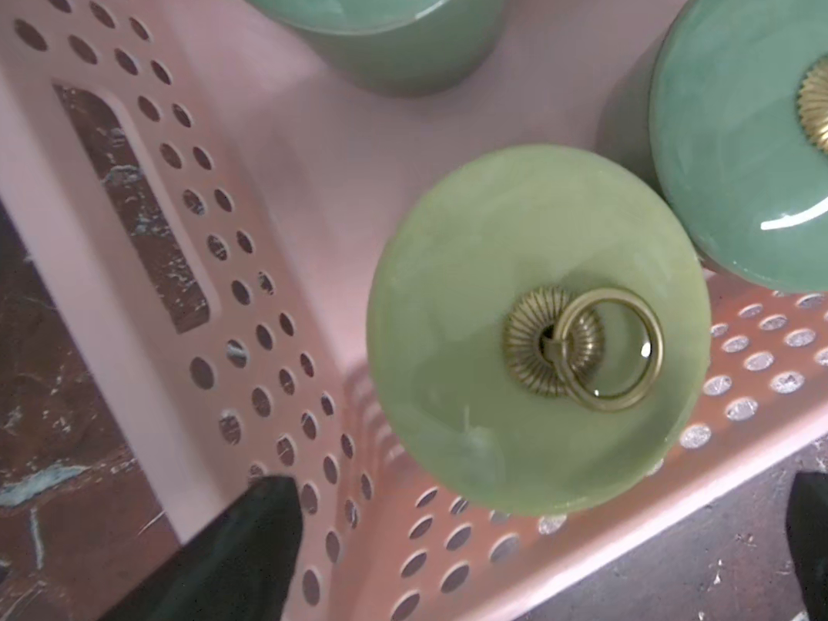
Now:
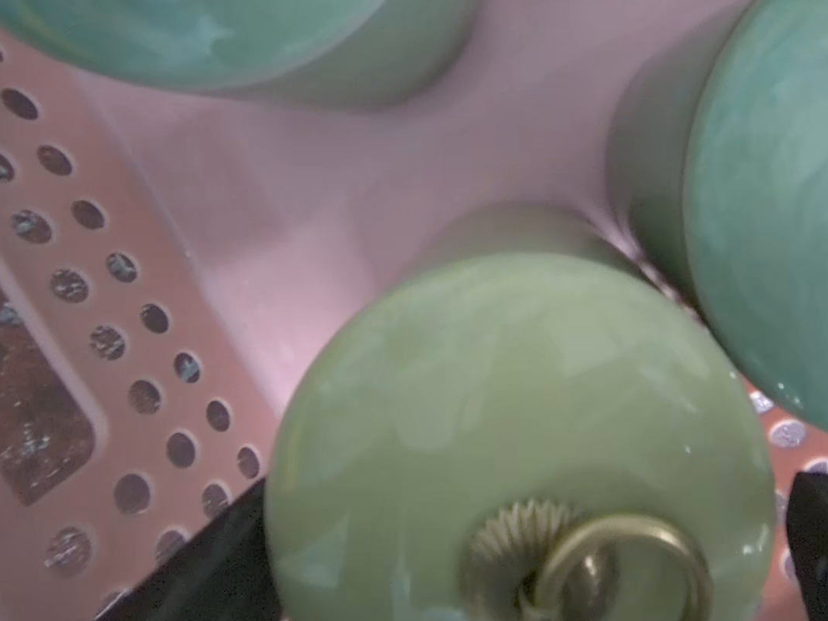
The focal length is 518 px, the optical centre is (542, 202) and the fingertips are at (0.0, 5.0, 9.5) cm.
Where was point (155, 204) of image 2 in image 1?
[242, 162]
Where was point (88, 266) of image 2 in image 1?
[204, 193]
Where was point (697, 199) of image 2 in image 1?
[656, 116]
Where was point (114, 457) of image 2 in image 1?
[224, 325]
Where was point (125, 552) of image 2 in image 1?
[233, 390]
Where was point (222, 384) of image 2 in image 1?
[288, 303]
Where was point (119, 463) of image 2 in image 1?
[227, 330]
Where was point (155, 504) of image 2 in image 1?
[249, 366]
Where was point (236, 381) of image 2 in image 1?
[296, 305]
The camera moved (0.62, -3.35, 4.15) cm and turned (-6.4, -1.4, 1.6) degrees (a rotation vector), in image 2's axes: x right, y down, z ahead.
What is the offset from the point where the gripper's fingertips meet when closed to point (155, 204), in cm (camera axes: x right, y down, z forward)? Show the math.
Same point in image 1: (242, 162)
Lens distortion: small
With the camera's turn undone = (242, 162) rotated by (6.4, 1.4, -1.6) degrees = (253, 112)
Parallax in x = 253 − 155 = 98 px
Pixels from centre = 253 − 542 = -289 px
Depth = (focal length × move right − pixels from centre × move ahead) / parallax = (518 × 0.62 − (-289) × 4.15) / 98 = (321.16 − (-1199.35)) / 98 = 1520.51 / 98 = 15.5 cm
Right of the camera = (x − centre x) × depth / focal length = (155 − 542) × 15.5 / 518 = -11.6 cm
Down from the camera = (y − centre y) × depth / focal length = (204 − 202) × 15.5 / 518 = 0.1 cm
Offset = (right, down, depth) − fingertips = (-11.6, 0.1, 15.5) − (0.0, 5.0, 9.5) = (-11.6, -4.9, 6.0) cm
Between the fingers? no
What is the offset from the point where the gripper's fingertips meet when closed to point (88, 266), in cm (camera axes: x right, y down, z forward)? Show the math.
Same point in image 1: (204, 193)
Lens distortion: small
With the camera's turn undone = (204, 193) rotated by (6.4, 1.4, -1.6) degrees = (219, 145)
Parallax in x = 219 − 88 = 131 px
Pixels from centre = 219 − 542 = -323 px
Depth = (focal length × move right − pixels from centre × move ahead) / parallax = (518 × 0.62 − (-323) × 4.15) / 131 = (321.16 − (-1340.45)) / 131 = 1661.61 / 131 = 12.7 cm
Right of the camera = (x − centre x) × depth / focal length = (88 − 542) × 12.7 / 518 = -11.1 cm
Down from the camera = (y − centre y) × depth / focal length = (266 − 202) × 12.7 / 518 = 1.6 cm
Offset = (right, down, depth) − fingertips = (-11.1, 1.6, 12.7) − (0.0, 5.0, 9.5) = (-11.1, -3.4, 3.2) cm
Between the fingers? no
